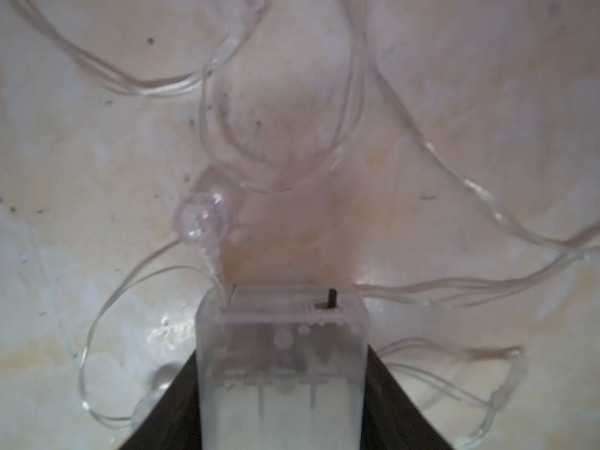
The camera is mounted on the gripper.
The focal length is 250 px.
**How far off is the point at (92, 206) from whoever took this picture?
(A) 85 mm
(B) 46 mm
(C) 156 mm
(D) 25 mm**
A

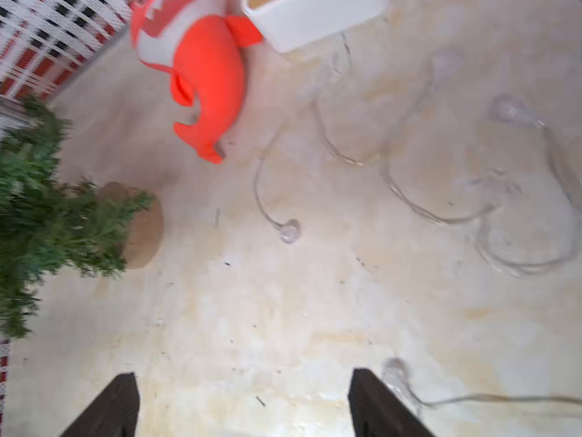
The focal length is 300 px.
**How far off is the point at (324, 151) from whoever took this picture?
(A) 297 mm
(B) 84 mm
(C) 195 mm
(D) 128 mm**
A

